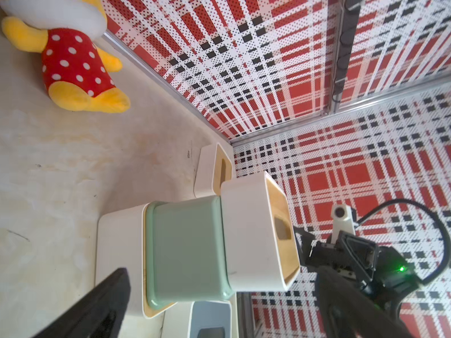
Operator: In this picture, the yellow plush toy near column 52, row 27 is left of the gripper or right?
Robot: left
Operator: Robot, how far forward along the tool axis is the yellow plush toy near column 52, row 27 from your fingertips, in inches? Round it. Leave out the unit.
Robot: 9
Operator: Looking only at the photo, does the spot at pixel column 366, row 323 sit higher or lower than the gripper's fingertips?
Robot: lower
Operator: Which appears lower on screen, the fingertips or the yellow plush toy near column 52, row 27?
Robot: the fingertips
